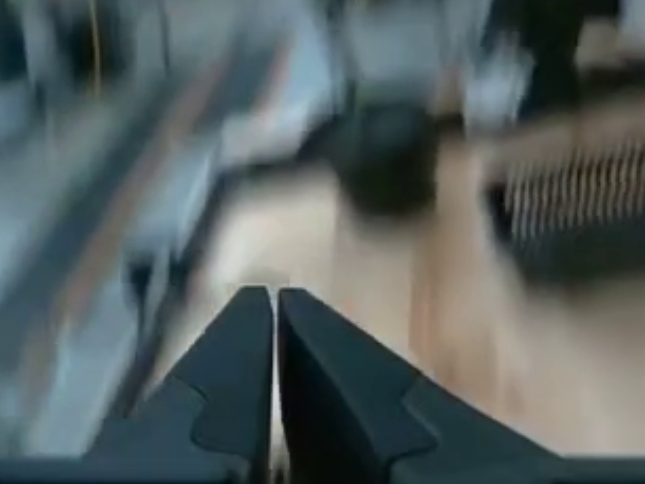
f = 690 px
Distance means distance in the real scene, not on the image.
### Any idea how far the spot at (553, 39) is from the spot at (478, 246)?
~0.220 meters

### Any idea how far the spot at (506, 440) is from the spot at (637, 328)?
~0.448 meters

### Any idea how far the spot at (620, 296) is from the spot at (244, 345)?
~0.465 meters

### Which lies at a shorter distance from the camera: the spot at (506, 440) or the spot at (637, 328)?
It looks like the spot at (506, 440) is nearer.

